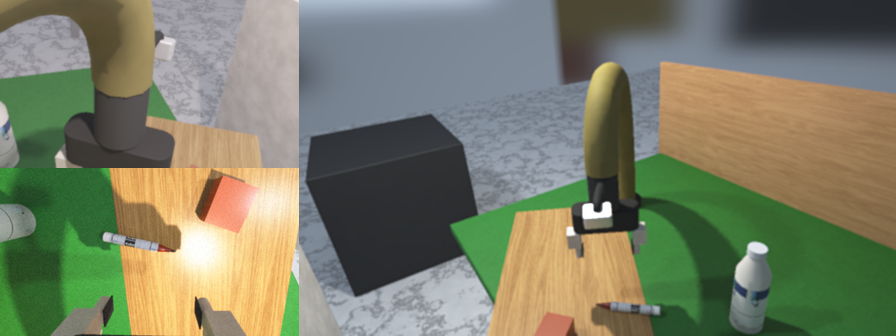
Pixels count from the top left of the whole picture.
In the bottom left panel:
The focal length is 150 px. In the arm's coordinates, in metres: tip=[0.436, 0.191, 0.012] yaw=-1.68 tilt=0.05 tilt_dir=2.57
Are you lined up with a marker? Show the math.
Marker: at (135, 242)
Spot straight below the gripper: (158, 264)
Gap right in the image ≈ -0.038 m
Gap up in the image ≈ 0.043 m
Image right, in the arm's axes = (cos(yaw), sin(yaw)) = (cos(-1.68), sin(-1.68)) = (-0.109, -0.994)
Image up, in the arm's axes = (-sin(yaw), cos(yaw)) = (0.994, -0.109)
Move = gap right × image right + gap up × image up = -0.038 × (-0.109, -0.994) + 0.043 × (0.994, -0.109) = (0.047, 0.033) m
Goal = tip + move = (0.436, 0.191) + (0.047, 0.033) = (0.483, 0.224) m
Length of the move = √(0.047² + 0.033²) = 0.057 m
Lined up (within 0.02 m)? 0.057 ≥ 0.02, so no
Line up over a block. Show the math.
Block: at (229, 203)
Spot straight below the gripper: (158, 264)
Gap right in the image ≈ 0.097 m
Gap up in the image ≈ 0.107 m
Image right, in the arm's axes = (cos(yaw), sin(yaw)) = (cos(-1.68), sin(-1.68)) = (-0.109, -0.994)
Image up, in the arm's axes = (-sin(yaw), cos(yaw)) = (0.994, -0.109)
Move = gap right × image right + gap up × image up = 0.097 × (-0.109, -0.994) + 0.107 × (0.994, -0.109) = (0.096, -0.108) m
Goal = tip + move = (0.436, 0.191) + (0.096, -0.108) = (0.532, 0.083) m
Length of the move = √(0.096² + (-0.108)²) = 0.144 m
Already lined up (within 0.02 m)? 0.144 ≥ 0.02, so no
